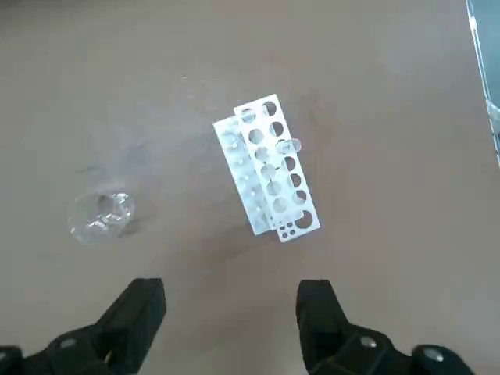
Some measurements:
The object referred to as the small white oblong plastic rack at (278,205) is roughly 0.219 metres long.
